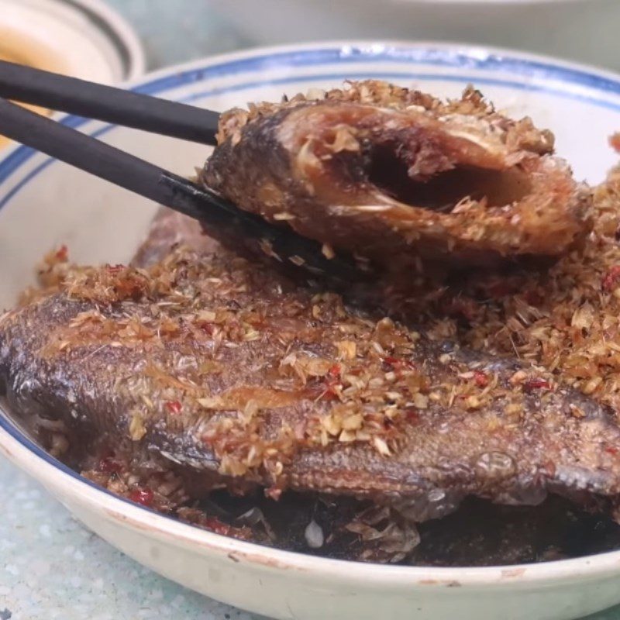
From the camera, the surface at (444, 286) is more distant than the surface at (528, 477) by 39 mm.
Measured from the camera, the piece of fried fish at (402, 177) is 270 mm away.
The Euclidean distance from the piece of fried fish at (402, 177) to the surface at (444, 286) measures 34 mm.
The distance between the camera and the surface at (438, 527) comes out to 264 mm.
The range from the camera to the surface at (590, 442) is 255 mm.
